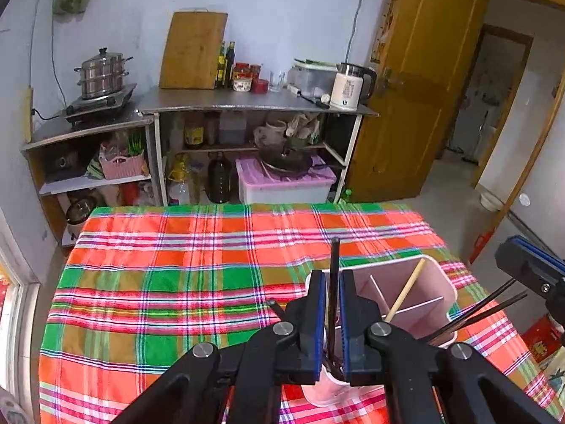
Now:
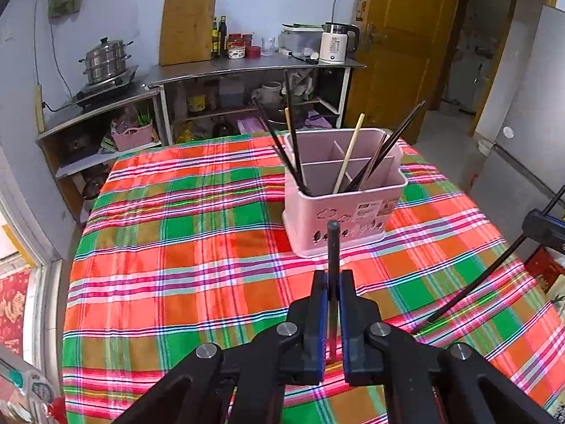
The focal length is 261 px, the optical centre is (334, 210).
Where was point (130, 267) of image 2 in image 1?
[106, 388]
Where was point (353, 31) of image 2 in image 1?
[369, 75]
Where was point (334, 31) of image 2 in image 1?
[349, 73]
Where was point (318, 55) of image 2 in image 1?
[329, 97]
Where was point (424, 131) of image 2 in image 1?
[428, 182]
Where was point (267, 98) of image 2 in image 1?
[269, 139]
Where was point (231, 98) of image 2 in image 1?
[231, 135]
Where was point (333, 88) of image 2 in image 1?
[340, 132]
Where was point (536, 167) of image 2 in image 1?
[549, 238]
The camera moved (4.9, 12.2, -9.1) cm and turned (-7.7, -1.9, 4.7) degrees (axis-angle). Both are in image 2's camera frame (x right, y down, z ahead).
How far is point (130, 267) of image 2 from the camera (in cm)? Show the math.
Match in image 1: (106, 388)
Lens distortion: too large to triangulate
Estimated depth ≈ 27.7 cm
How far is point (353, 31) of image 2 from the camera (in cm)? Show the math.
Match in image 1: (369, 75)
Lens distortion: too large to triangulate
Estimated depth ≈ 117.5 cm
